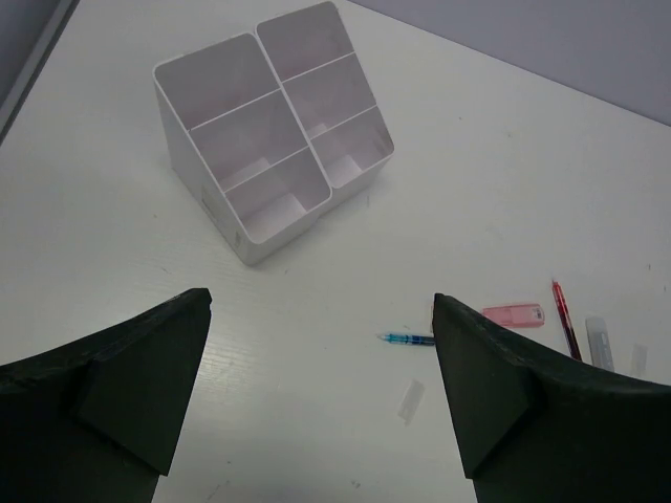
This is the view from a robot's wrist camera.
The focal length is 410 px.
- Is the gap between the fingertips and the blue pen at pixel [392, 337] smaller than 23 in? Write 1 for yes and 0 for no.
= 1
